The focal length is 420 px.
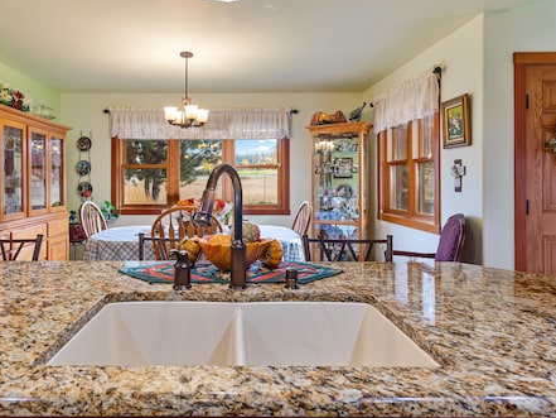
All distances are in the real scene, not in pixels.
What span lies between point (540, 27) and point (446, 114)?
0.78 m

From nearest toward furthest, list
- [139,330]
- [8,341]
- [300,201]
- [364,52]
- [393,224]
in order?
1. [8,341]
2. [139,330]
3. [364,52]
4. [393,224]
5. [300,201]

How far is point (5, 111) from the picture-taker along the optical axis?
126 inches

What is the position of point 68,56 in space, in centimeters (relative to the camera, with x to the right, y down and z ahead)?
(-188, -137, 357)

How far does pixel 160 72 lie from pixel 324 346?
3754 millimetres

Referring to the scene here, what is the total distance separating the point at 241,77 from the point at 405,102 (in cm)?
168

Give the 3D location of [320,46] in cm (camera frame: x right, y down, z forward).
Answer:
(35, -136, 356)

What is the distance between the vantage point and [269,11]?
2819 millimetres

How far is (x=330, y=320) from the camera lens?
1134 mm

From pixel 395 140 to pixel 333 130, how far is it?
672 mm

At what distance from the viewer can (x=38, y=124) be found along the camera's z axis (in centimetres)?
376

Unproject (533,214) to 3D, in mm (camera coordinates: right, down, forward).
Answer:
(1739, 34, 3096)

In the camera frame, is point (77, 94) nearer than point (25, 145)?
No

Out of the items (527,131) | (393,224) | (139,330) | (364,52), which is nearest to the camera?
(139,330)

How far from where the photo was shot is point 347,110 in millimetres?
5395

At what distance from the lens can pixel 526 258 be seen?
3104 millimetres

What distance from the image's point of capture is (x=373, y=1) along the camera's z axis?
2.75 m

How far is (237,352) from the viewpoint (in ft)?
3.40

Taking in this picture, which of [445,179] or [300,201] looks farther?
[300,201]

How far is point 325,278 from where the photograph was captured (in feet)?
4.31

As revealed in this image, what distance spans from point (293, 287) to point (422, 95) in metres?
3.03

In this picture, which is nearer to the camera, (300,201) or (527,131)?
(527,131)

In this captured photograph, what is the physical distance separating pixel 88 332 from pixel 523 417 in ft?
2.69
